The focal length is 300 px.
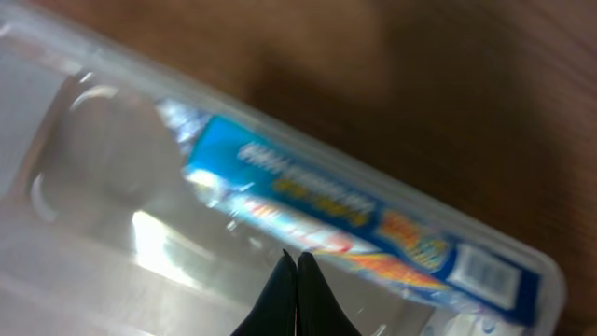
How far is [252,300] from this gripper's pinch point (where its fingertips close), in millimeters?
153

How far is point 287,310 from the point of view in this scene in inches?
2.59

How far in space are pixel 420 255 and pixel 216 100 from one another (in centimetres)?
17.1

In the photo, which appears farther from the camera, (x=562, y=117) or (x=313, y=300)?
(x=562, y=117)

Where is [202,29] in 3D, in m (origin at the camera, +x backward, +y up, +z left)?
(-0.224, 0.102, 0.069)

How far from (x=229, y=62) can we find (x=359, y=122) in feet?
0.359

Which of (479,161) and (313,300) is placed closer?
(313,300)

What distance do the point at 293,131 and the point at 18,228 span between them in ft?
0.684

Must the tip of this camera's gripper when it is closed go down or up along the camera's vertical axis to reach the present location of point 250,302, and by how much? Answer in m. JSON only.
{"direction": "down", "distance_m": 0.068}

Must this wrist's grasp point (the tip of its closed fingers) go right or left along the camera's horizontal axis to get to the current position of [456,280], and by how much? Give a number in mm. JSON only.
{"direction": "right", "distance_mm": 72}

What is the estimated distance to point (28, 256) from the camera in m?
0.213

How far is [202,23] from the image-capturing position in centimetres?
22.4

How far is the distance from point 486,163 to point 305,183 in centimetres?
19.4

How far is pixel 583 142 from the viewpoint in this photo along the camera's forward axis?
0.255 metres

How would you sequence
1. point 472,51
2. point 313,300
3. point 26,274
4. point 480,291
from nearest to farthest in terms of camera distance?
1. point 313,300
2. point 480,291
3. point 26,274
4. point 472,51

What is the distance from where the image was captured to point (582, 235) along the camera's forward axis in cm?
25.5

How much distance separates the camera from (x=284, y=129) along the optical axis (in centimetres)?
23.1

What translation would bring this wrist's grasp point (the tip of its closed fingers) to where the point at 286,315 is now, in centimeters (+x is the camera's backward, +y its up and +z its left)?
(3.0, 0.3, 0.2)

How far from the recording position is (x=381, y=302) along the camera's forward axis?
9.33 inches

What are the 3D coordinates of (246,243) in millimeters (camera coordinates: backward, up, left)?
(-228, -57, 37)

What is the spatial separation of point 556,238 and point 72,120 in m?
0.394

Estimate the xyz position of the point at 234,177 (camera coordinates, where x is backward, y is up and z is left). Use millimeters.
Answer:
(-124, -5, 25)

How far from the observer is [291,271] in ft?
0.273

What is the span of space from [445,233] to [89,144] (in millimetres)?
236

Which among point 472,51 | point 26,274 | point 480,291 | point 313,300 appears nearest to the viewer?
point 313,300

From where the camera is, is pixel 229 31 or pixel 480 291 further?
pixel 229 31

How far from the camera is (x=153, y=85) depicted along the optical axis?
8.70 inches
